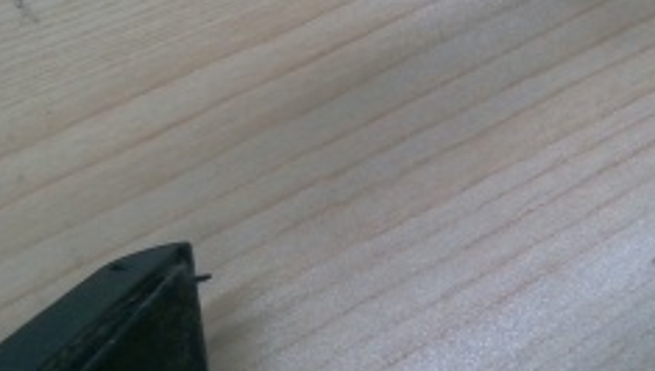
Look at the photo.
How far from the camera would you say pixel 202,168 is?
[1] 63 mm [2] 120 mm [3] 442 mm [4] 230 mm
[2] 120 mm
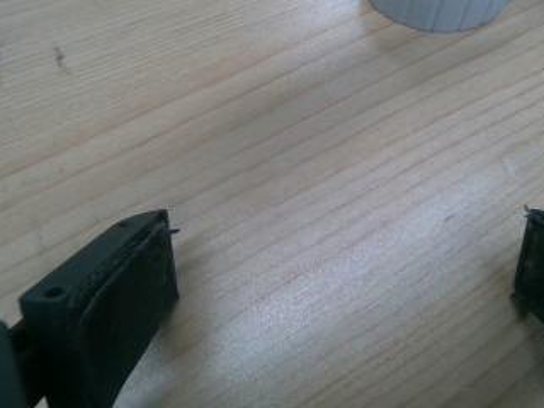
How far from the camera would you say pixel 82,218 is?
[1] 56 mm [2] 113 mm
[2] 113 mm
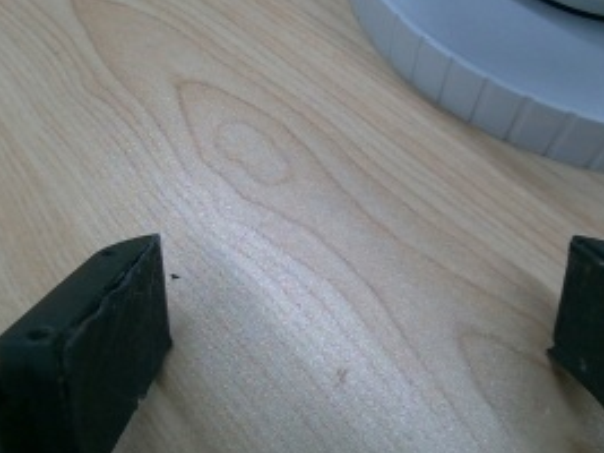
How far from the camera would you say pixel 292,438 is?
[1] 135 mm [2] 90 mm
[2] 90 mm
